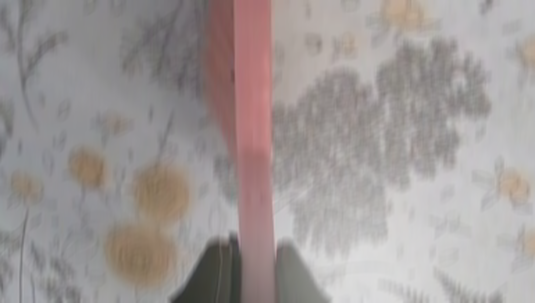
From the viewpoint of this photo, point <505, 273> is 12 inches away.
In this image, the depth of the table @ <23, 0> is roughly 10 inches.
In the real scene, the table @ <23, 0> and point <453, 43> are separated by 7 inches, point to point.
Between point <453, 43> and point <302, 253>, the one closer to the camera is point <453, 43>.
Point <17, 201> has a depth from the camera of 12 inches.
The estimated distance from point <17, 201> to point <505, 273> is 10 inches.
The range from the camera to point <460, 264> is 12 inches.
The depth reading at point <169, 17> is 10 inches.
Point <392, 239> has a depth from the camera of 12 inches.
